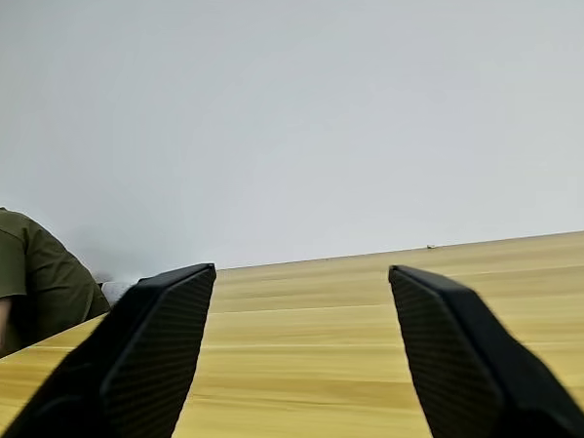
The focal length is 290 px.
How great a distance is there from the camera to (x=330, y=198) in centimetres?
72.6

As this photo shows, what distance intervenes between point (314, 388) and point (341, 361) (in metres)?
0.05

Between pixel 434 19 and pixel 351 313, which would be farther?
pixel 434 19

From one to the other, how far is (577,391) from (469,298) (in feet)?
0.88

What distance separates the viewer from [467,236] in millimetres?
659

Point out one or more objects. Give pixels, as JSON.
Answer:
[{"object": "pale wall", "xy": [287, 117]}]

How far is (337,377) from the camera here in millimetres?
281

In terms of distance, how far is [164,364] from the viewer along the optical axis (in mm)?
66

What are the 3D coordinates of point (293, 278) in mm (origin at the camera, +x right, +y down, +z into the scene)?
(4, 127, 620)

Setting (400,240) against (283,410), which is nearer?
(283,410)

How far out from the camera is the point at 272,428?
0.23m

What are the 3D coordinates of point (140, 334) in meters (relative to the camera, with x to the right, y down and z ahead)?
(-0.030, 0.023, 0.057)

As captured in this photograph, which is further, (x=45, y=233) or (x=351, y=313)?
(x=45, y=233)

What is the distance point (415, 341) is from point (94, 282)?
0.87 m

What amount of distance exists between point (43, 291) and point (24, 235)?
13.0 cm

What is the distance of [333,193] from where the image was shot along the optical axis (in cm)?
72.2

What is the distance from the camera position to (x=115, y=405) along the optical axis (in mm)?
48

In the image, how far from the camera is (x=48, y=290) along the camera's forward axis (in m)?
0.66
